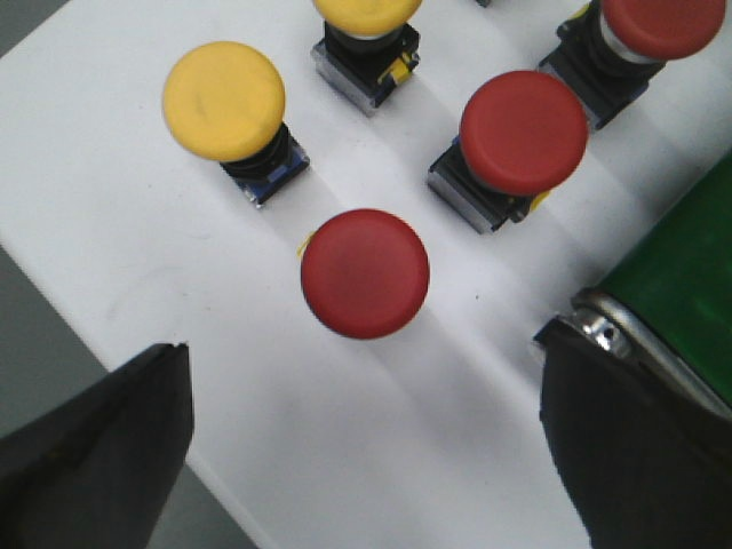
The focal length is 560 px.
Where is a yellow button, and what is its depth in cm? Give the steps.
Location: (224, 90)
Endpoints: (165, 89), (283, 113)
Apparent span = √((283 - 165)² + (113 - 89)²) = 120 px
Actual span ≈ 3.7 cm
Depth = focal length × actual span / apparent span = 560 × 3.7 / 120 = 17.3 cm
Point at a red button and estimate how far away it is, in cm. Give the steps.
Location: (364, 273)
Endpoints: (364, 209), (364, 337)
Apparent span = 337 - 209 = 128 px
Actual span ≈ 3.8 cm
Depth = focal length × actual span / apparent span = 560 × 3.8 / 128 = 16.6 cm
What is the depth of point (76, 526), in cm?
7.1
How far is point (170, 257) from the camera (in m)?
0.24
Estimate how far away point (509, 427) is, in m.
0.23
